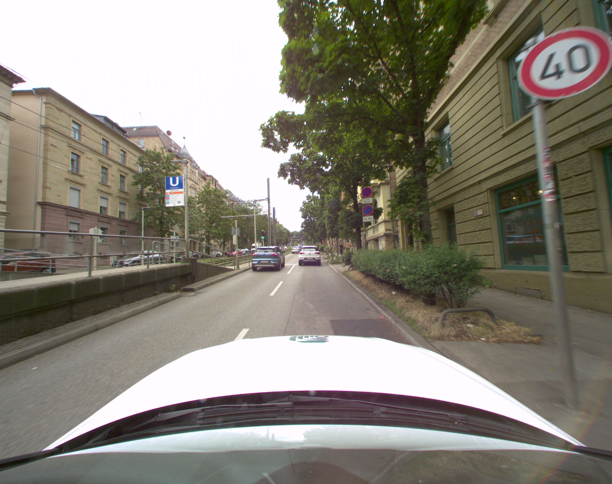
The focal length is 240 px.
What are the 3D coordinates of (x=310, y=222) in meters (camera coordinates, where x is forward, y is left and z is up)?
(44.08, -0.90, 3.41)

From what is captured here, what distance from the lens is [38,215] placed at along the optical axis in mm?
21296

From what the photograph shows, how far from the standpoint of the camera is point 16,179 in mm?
21612

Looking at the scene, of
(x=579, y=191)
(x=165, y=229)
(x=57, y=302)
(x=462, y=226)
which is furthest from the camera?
(x=165, y=229)

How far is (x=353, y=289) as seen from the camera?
827 cm

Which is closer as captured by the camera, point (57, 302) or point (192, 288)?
point (57, 302)

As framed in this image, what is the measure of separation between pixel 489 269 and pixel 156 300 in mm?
9440

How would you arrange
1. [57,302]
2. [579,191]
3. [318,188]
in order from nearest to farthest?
[57,302], [579,191], [318,188]

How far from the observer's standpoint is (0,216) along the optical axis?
18209mm

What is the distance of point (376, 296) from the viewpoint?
6.25 metres

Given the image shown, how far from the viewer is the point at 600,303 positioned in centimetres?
438

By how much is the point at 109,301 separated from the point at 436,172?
7.65 metres

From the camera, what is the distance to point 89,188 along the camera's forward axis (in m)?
25.8

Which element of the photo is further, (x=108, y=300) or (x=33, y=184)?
(x=33, y=184)

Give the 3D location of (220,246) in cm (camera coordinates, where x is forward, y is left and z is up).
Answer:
(5199, 1847, -94)

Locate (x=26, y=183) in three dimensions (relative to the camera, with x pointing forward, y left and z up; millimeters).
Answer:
(21570, 25005, 5128)

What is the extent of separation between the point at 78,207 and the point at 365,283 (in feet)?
99.7

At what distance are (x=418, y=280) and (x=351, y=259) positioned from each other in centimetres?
684

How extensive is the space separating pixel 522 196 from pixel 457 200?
2056 mm

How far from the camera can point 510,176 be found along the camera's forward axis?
6.21 metres

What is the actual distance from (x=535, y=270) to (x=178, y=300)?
936cm

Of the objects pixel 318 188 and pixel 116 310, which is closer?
pixel 116 310

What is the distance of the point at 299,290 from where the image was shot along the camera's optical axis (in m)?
8.30
